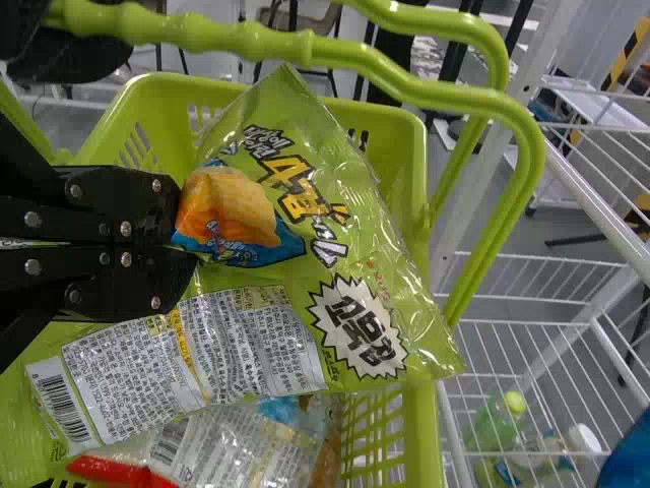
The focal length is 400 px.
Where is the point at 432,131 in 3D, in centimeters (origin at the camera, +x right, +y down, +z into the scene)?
(62.0, -66.7, 241.9)

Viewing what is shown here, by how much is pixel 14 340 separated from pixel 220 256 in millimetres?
77

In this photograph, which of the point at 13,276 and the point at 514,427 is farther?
the point at 514,427

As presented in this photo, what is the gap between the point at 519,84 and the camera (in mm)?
318

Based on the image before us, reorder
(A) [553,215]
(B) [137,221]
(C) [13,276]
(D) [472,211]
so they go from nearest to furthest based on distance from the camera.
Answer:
(C) [13,276]
(B) [137,221]
(D) [472,211]
(A) [553,215]

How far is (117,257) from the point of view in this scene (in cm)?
12.4

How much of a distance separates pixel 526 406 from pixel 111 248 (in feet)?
2.104

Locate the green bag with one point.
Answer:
[355, 214]

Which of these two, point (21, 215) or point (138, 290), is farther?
point (138, 290)

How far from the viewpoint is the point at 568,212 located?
1.944 m

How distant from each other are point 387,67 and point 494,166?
27.4 cm

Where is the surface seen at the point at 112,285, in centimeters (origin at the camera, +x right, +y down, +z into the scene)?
(-6.8, 1.4, 12.4)

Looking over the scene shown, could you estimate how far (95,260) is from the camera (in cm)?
11.5

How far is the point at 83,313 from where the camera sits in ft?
0.376

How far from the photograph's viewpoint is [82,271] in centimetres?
11.1

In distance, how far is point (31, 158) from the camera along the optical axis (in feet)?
0.326

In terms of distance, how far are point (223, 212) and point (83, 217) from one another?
5.6 cm

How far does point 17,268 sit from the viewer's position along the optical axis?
0.301 feet
